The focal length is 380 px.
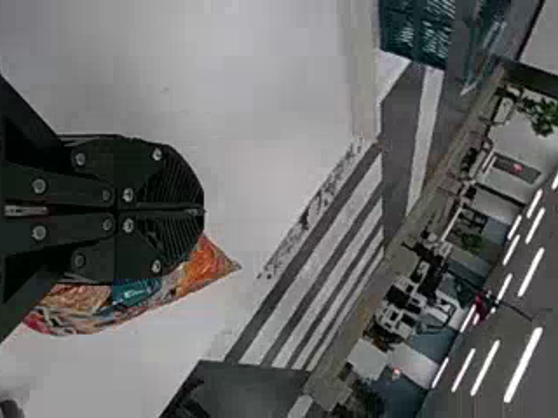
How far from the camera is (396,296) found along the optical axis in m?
8.904

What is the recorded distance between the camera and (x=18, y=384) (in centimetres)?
37.4

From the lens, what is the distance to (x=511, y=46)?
305.69 inches

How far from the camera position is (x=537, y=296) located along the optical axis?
254.47 inches

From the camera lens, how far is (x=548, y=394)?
13.436ft

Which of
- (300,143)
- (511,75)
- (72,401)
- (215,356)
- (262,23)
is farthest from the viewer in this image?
(511,75)

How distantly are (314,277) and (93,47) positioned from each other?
353.8cm

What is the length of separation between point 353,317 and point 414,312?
337.3cm

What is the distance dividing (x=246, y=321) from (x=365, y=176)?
1.683m

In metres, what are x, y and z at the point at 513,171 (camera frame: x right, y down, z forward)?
(8.097, -1.299, 12.229)

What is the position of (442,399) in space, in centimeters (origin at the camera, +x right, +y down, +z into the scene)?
(457.1, 538.0, 1015.9)

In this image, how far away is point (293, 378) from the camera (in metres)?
5.197

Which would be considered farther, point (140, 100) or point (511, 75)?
point (511, 75)

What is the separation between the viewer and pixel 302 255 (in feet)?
10.202

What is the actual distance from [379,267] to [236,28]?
6565 mm

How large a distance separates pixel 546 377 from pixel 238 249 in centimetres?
550.7

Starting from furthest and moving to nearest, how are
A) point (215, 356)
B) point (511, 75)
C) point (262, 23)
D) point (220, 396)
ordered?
point (511, 75) > point (220, 396) > point (215, 356) > point (262, 23)

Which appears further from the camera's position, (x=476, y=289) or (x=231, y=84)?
(x=476, y=289)

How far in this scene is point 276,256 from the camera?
269.4cm

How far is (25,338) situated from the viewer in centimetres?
35.6

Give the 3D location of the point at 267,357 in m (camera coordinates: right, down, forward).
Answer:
(-0.102, 1.438, 3.682)

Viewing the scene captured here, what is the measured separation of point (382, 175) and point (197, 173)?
3.740 m

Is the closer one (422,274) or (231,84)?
(231,84)
